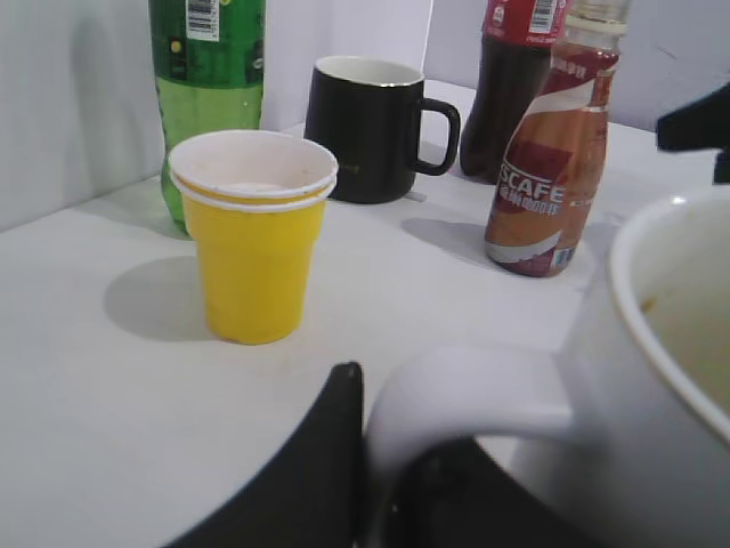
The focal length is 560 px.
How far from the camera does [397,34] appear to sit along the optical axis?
2.191ft

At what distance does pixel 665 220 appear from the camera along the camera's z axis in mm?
98

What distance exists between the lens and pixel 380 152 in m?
0.391

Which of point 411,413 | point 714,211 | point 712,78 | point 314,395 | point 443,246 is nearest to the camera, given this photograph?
point 411,413

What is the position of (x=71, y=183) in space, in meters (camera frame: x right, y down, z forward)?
(-0.182, -0.044, 0.351)

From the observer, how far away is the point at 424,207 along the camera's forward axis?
16.50 inches

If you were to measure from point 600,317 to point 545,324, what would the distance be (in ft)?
0.775

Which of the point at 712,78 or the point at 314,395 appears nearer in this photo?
the point at 314,395

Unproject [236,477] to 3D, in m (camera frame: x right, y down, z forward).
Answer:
(-0.046, 0.080, 0.204)

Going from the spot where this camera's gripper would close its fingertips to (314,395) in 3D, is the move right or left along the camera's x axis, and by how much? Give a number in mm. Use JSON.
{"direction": "left", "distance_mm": 24}

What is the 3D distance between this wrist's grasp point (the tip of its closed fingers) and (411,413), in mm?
40

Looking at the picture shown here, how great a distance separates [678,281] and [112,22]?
0.342m

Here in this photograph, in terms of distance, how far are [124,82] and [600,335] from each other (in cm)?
35.7

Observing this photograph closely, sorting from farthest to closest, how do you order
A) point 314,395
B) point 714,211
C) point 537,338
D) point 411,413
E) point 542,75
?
1. point 542,75
2. point 537,338
3. point 314,395
4. point 714,211
5. point 411,413

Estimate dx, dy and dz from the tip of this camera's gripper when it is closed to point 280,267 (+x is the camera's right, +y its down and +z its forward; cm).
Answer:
(-3.9, -2.6, 12.2)

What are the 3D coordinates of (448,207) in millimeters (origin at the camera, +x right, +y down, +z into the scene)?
(63, -36, 424)

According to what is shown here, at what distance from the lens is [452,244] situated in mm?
372

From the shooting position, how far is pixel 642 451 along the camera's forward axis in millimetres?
71

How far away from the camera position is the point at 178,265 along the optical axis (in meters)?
0.314

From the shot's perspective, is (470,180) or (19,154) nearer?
(19,154)

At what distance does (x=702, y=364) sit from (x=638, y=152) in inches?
20.85

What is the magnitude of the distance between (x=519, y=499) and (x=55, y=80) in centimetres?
34.1

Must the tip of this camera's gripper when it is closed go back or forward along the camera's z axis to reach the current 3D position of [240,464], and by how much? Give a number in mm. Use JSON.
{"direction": "forward", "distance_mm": 88}

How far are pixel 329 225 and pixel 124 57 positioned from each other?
16.4 cm

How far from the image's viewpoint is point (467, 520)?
6.6 cm

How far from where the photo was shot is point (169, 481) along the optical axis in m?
0.200

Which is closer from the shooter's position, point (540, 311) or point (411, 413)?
point (411, 413)
